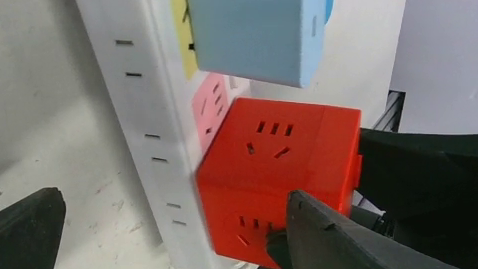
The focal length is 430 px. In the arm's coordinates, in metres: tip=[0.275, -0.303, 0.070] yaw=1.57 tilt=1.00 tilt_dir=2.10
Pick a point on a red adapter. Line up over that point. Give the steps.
Red adapter: at (282, 151)
Where the gripper would land: (62, 150)
Gap right in the picture ≈ 0.056 m
Gap up in the picture ≈ 0.000 m
Picture right, in the arm's axes = (cos(yaw), sin(yaw)) = (cos(1.57), sin(1.57)) = (0.001, 1.000)
Picture up, in the arm's axes = (-sin(yaw), cos(yaw)) = (-1.000, 0.001)
Move = gap right × picture right + gap up × picture up = 0.056 × (0.001, 1.000) + 0.000 × (-1.000, 0.001) = (0.000, 0.056) m
Target = tip + move = (0.275, -0.303) + (0.000, 0.056) = (0.275, -0.247) m
Length of the move = √(0.000² + 0.056²) = 0.056 m
Lined up already (within 0.02 m)? 0.056 ≥ 0.02, so no
